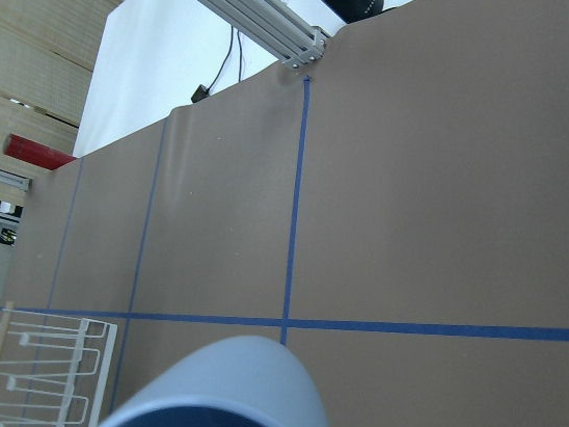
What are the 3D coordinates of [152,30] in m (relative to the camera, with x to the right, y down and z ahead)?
(-0.392, -0.542, 1.439)

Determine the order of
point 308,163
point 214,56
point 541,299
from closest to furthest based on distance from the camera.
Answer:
point 541,299 → point 308,163 → point 214,56

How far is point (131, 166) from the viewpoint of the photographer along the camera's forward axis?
104.2 cm

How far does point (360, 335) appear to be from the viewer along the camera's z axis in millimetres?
513

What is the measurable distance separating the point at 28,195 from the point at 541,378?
153.4cm

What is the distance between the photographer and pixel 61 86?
205.5 centimetres

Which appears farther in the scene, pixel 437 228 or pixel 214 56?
pixel 214 56

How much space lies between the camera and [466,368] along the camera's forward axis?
0.424 m

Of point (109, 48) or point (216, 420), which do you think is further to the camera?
point (109, 48)

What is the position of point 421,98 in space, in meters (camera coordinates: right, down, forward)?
(0.155, -0.131, 0.546)

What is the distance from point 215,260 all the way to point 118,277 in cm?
30.5

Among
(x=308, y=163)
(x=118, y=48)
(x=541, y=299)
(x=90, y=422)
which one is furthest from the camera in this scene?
(x=118, y=48)

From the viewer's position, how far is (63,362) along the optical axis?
1007mm

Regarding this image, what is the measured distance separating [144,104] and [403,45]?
3.003 feet

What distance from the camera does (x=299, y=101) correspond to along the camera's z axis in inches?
27.46

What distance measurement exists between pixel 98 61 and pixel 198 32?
2.185 feet

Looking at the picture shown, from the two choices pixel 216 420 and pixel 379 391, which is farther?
pixel 379 391

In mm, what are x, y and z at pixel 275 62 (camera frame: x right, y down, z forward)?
(-14, -238, 762)

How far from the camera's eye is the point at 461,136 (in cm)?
49.5

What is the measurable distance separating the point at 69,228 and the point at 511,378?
1.090 m

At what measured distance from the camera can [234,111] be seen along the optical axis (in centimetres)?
81.4

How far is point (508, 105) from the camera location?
0.469 meters

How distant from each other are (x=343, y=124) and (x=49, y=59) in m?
1.857
